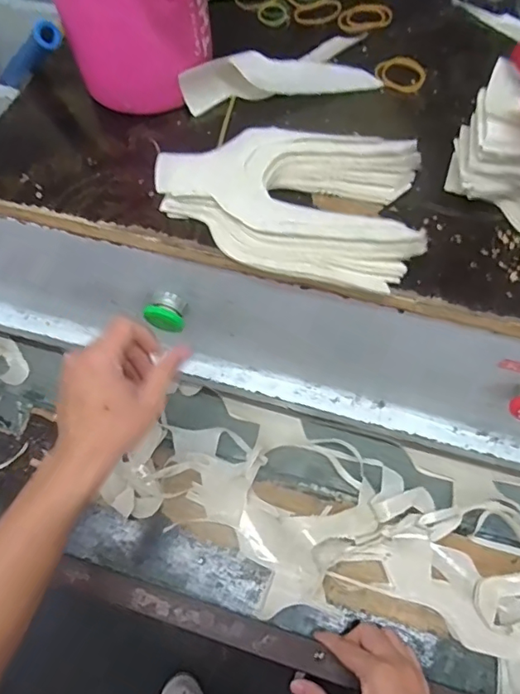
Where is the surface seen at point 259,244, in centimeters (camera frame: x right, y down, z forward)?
(0.0, -7.2, 36.4)

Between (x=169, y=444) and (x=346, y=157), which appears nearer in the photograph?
(x=346, y=157)

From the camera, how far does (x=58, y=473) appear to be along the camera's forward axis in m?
0.40

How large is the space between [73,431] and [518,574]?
46.6 cm

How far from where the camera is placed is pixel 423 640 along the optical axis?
52.0 centimetres

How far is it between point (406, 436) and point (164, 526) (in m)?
0.28

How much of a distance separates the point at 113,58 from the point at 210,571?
1.627 ft

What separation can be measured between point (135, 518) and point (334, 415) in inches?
9.96

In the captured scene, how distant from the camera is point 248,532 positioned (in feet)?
1.83

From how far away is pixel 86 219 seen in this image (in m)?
0.40

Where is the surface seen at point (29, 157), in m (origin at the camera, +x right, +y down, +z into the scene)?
(-0.194, -0.159, 0.435)

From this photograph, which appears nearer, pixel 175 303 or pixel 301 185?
pixel 301 185

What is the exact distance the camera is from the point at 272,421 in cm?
61.7

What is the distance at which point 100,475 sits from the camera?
413mm

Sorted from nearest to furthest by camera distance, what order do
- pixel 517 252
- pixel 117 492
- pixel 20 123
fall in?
pixel 517 252
pixel 20 123
pixel 117 492

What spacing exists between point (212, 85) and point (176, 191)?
0.418 feet

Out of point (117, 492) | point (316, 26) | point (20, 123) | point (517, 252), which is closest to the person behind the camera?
point (517, 252)

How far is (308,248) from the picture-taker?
1.186 feet

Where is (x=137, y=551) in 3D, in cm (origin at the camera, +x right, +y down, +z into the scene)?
(-13.6, 22.6, 57.2)

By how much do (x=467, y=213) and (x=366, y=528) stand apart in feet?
1.11

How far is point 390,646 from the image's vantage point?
18.32 inches

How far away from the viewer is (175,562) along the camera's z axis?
56.3cm

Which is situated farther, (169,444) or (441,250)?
(169,444)
